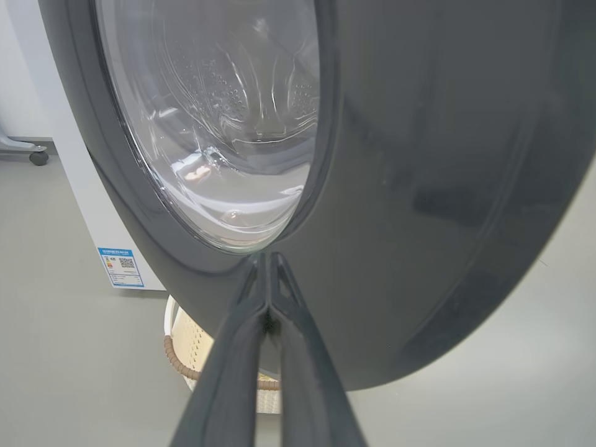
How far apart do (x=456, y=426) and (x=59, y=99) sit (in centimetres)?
74.4

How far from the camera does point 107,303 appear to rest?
0.591m

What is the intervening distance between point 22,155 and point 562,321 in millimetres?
1739

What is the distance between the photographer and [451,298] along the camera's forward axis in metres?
0.116

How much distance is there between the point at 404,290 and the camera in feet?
0.415

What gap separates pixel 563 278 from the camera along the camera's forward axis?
798mm

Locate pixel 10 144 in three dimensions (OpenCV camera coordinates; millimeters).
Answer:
(-1052, -290, 984)

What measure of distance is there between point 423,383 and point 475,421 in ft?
0.288

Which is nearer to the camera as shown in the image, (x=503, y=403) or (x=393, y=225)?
(x=393, y=225)

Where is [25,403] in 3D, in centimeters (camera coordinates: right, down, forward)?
(-42.6, 28.6, 42.9)

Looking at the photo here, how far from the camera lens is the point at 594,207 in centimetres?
110.1

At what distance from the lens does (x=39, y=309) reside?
0.561 m

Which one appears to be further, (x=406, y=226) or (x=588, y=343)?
(x=588, y=343)

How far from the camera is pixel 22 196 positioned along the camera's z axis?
86.0 centimetres

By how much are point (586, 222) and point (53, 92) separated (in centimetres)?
139.4

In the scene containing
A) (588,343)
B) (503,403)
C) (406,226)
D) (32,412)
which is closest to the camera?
(406,226)

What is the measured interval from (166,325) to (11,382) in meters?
0.320

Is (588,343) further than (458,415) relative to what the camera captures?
Yes

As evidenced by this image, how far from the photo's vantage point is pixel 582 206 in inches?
42.98

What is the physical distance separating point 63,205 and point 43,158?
1.194 ft

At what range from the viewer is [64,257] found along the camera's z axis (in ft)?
2.217

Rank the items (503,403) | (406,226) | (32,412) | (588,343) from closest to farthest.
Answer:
1. (406,226)
2. (32,412)
3. (503,403)
4. (588,343)

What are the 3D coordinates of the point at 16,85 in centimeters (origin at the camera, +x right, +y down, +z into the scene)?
(-95.6, -47.2, 90.7)
